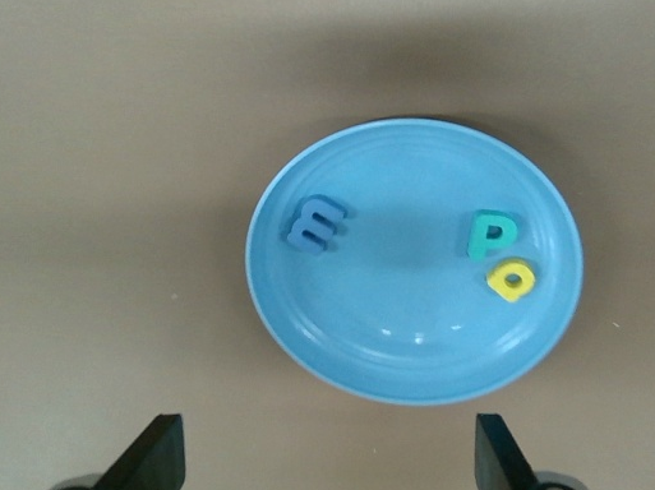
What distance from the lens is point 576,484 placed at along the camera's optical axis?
1.250ft

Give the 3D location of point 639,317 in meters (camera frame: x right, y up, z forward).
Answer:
(0.200, -0.047, 0.304)

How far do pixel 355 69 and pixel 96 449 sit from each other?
40.9 centimetres

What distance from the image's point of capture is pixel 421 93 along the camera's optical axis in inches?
10.39

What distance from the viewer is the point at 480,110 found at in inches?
10.32

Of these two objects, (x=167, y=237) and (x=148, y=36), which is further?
(x=167, y=237)

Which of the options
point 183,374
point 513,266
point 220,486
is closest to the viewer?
point 513,266

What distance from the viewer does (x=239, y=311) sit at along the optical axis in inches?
14.11

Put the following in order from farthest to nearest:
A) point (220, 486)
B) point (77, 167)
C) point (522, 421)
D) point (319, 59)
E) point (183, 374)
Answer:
point (220, 486)
point (183, 374)
point (522, 421)
point (77, 167)
point (319, 59)

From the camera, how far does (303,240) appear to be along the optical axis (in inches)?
12.04

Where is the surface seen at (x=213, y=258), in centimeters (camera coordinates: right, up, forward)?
(-7.6, -0.9, 34.0)

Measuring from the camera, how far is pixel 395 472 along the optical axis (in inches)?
16.18

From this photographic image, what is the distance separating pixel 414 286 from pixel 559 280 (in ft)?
0.287

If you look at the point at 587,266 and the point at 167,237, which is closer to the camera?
the point at 587,266

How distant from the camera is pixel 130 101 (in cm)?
29.7

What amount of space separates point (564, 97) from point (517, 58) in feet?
0.109

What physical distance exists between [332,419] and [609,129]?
28.5cm

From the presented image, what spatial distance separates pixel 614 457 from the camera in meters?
0.362

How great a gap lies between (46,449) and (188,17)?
41.5cm

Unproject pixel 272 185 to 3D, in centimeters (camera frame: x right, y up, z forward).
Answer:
(-3.0, 3.3, 27.6)

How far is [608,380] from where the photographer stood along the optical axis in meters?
0.331

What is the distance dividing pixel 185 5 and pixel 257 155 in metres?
0.087

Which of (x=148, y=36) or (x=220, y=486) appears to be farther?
(x=220, y=486)
